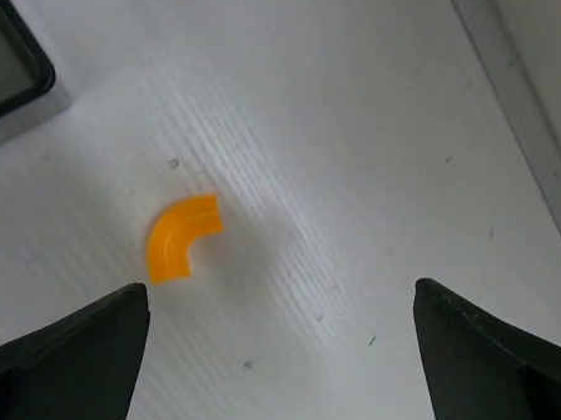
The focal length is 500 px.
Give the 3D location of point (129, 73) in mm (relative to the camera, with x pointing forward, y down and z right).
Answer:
(196, -53, -59)

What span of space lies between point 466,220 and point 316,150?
8.6 cm

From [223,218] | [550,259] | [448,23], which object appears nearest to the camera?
[223,218]

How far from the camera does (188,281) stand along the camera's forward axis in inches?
8.19

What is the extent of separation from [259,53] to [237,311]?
110 millimetres

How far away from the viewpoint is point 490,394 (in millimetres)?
88

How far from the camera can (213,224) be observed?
20.8 cm

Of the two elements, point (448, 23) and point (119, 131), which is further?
point (448, 23)

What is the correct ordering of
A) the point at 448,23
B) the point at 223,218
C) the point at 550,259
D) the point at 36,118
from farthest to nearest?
the point at 550,259 > the point at 448,23 > the point at 223,218 > the point at 36,118

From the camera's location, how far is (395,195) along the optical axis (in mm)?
231

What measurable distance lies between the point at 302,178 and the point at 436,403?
118 mm

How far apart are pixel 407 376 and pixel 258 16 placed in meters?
0.181

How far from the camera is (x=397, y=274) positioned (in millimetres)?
234

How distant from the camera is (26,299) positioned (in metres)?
0.192

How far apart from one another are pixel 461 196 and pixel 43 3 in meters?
0.197

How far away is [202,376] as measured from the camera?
213mm

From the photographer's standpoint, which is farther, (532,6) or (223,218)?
(532,6)

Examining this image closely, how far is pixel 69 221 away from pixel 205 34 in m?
0.092

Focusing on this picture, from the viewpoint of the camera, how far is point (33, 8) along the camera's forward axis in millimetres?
186

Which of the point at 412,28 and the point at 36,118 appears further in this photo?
the point at 412,28

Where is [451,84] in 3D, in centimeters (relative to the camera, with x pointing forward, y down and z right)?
(23.4, -6.0, 8.1)

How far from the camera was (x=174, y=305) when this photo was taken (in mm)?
207

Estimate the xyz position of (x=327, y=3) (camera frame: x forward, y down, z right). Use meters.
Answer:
(0.216, -0.089, 0.020)
